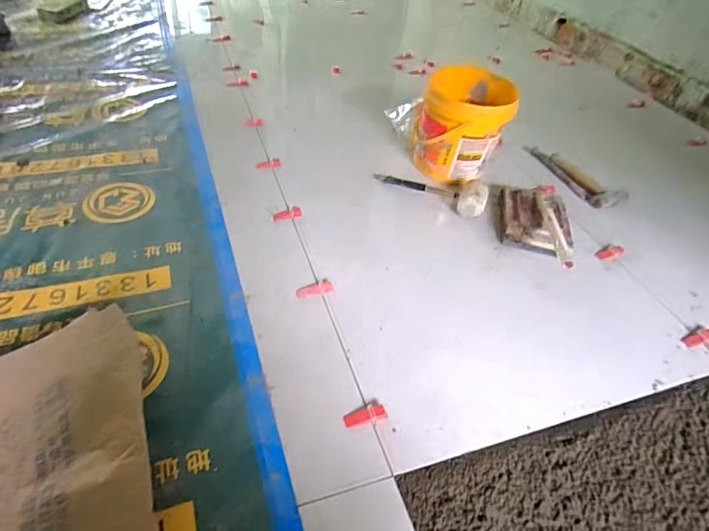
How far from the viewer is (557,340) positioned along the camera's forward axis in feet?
2.941

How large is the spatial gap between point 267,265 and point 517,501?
63.7 centimetres

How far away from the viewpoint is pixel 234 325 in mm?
821

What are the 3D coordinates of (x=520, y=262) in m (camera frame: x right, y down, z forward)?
(0.383, -0.009, 1.026)

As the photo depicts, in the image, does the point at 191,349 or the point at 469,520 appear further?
the point at 191,349

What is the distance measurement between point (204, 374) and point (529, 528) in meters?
0.577

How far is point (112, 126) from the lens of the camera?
1.266 m

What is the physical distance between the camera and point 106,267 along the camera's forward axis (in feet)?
2.887

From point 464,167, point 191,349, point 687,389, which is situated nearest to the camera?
point 191,349

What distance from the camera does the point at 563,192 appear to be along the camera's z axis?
48.35 inches

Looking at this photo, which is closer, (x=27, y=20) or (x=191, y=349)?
(x=191, y=349)

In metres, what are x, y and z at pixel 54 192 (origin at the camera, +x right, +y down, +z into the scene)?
(-0.779, -0.190, 1.019)

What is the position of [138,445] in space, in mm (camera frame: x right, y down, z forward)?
(-277, 230, 514)

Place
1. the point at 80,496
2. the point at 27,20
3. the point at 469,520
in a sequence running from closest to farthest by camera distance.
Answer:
the point at 80,496
the point at 469,520
the point at 27,20

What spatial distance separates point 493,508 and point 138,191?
1049 mm

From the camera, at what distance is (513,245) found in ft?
3.488

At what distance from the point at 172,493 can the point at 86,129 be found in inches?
44.79

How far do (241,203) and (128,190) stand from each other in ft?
0.997

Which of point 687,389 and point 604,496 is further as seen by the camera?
point 687,389

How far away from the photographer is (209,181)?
1117 mm

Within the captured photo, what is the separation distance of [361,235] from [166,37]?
141.1cm

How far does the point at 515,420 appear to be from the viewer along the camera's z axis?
769mm

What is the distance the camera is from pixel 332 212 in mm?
1116
